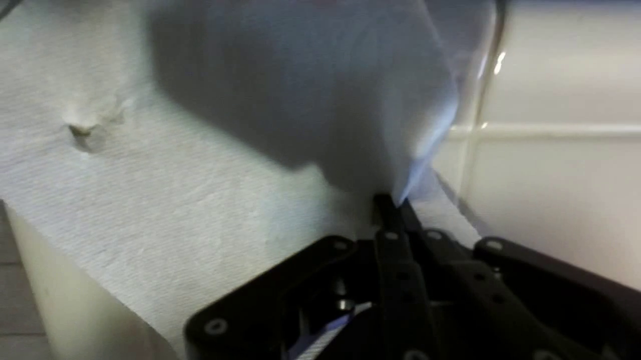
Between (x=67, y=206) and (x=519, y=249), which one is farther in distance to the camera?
(x=67, y=206)

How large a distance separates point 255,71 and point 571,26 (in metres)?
0.120

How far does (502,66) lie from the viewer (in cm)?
14.4

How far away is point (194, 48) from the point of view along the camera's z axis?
0.439ft

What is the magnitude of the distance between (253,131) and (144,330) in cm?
12.6

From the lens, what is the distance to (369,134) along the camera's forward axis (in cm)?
14.9

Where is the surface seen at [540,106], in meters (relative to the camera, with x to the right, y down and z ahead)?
(0.089, -0.031, 0.151)

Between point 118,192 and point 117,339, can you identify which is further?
point 117,339

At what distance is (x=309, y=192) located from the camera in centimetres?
16.1

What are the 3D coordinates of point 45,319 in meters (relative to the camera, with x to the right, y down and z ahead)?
(-0.142, 0.071, 0.188)

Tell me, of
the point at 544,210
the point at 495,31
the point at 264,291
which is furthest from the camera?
the point at 544,210

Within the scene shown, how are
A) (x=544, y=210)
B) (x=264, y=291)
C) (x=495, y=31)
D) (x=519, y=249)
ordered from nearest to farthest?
(x=264, y=291)
(x=519, y=249)
(x=495, y=31)
(x=544, y=210)

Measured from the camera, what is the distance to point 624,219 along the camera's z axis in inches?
6.86

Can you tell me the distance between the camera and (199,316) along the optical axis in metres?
0.089

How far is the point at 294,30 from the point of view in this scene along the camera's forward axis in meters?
0.135

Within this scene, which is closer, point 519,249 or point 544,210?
point 519,249

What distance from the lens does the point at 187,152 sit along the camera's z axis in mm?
150

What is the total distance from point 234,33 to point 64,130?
3.00 inches

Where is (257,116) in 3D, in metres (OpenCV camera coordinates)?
(-0.026, -0.026, 0.146)

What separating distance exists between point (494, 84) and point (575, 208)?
7.4cm

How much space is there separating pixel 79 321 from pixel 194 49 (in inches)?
6.04

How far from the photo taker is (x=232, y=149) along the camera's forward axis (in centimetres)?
15.1

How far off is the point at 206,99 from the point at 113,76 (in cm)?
3.4
